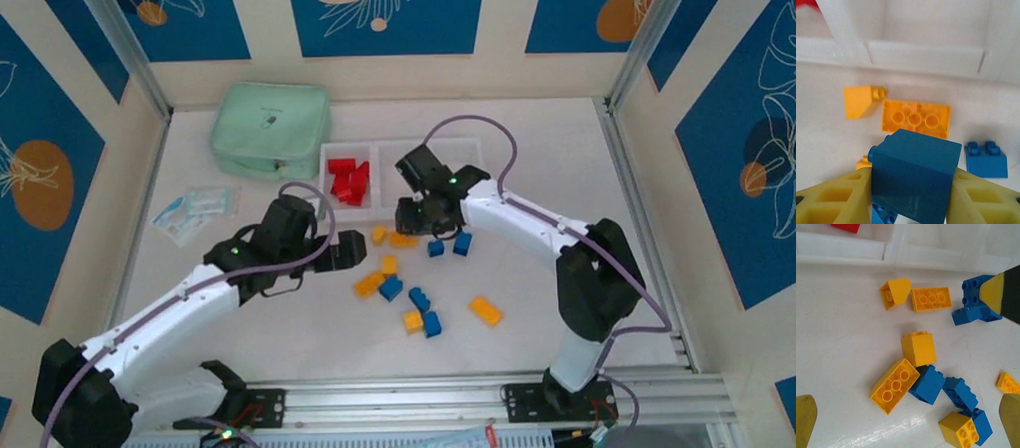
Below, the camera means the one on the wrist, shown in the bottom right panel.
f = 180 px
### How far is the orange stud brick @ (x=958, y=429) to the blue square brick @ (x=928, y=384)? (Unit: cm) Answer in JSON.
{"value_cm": 7.3}

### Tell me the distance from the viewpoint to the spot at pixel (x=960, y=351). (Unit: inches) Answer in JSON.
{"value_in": 12.0}

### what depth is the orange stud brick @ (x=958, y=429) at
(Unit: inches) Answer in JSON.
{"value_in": 9.4}

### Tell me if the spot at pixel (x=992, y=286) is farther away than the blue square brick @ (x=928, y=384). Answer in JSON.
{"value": false}

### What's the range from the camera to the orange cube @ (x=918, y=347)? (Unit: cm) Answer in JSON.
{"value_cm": 23.1}

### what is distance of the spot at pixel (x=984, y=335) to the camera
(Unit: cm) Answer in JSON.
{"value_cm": 33.6}

